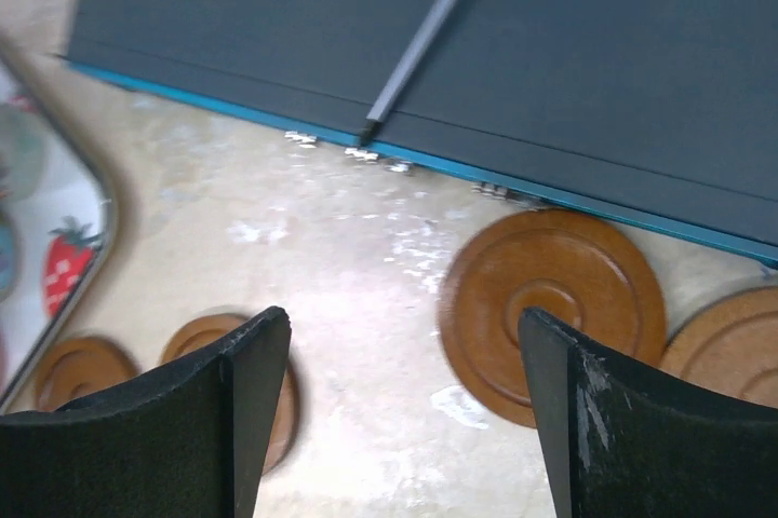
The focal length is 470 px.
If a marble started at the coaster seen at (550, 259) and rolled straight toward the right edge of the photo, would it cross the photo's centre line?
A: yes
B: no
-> B
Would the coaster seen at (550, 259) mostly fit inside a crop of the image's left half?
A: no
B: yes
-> A
